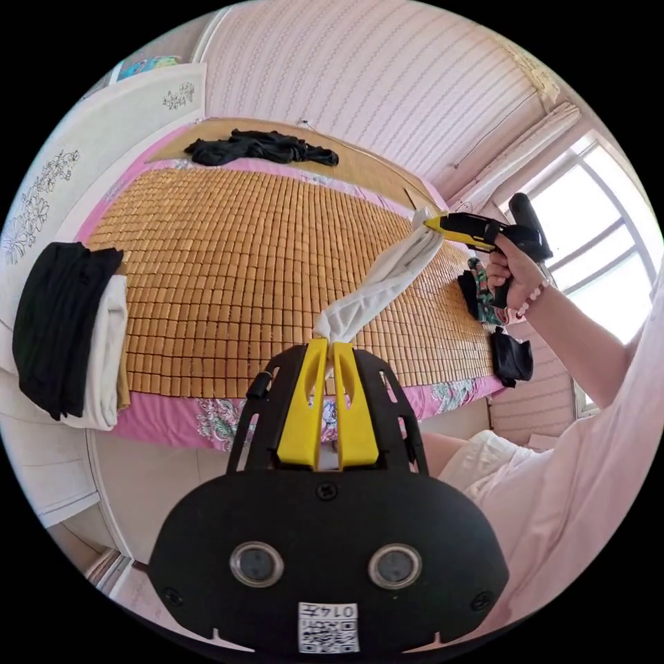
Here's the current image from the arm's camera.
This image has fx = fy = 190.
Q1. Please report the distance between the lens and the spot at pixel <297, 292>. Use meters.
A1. 0.525 meters

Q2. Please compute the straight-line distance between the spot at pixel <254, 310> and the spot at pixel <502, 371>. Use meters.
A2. 1.187 meters

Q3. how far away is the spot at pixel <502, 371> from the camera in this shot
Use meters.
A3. 0.813 meters

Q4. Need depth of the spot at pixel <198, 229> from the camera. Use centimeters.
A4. 46.0 centimeters

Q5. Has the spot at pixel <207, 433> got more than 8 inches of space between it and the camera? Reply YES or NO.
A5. YES

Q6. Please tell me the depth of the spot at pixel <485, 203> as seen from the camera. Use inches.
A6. 57.2 inches

